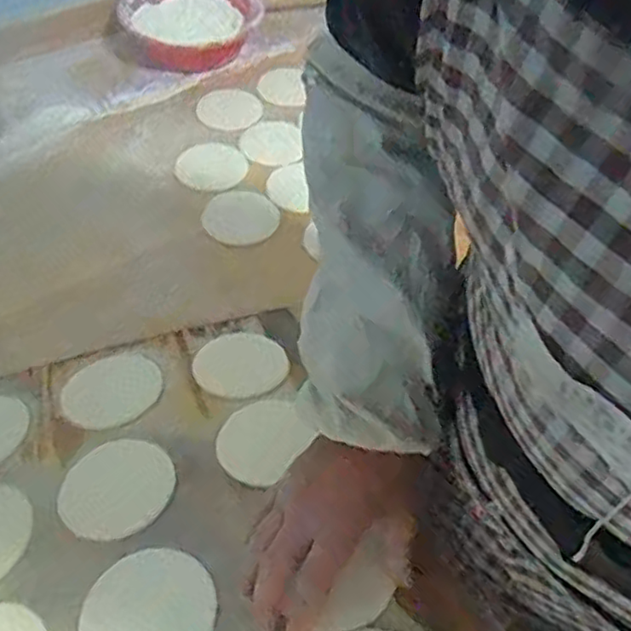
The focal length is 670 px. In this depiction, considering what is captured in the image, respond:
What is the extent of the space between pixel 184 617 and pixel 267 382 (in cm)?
23.4

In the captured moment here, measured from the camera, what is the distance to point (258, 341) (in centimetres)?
67.3

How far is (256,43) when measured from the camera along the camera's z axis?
3.295ft

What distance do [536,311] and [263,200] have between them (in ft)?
2.178

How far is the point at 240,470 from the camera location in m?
0.553

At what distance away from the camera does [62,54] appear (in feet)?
3.082

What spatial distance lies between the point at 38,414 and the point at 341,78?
0.409 metres

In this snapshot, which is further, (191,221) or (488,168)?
(191,221)

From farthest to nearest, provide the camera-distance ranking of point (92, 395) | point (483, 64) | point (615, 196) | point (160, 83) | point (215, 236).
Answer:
point (160, 83), point (215, 236), point (92, 395), point (483, 64), point (615, 196)

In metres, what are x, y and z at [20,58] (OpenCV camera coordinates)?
(-0.404, -0.352, 0.907)

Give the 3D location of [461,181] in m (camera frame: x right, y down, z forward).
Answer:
(0.055, -0.050, 0.252)

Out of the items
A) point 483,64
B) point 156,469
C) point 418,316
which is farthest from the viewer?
point 156,469

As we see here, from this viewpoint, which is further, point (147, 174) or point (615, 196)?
point (147, 174)

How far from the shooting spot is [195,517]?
1.709 feet

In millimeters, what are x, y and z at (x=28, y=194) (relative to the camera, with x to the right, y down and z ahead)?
(-356, -150, 817)

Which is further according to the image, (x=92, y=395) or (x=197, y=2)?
(x=197, y=2)

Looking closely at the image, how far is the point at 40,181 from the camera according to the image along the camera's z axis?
0.827 m

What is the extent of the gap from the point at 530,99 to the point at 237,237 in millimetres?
649

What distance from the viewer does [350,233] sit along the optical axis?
42.3 cm

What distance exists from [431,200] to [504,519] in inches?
7.73

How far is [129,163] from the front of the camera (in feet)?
2.874

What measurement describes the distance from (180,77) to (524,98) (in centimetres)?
85.5

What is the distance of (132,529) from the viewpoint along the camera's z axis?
0.514 m
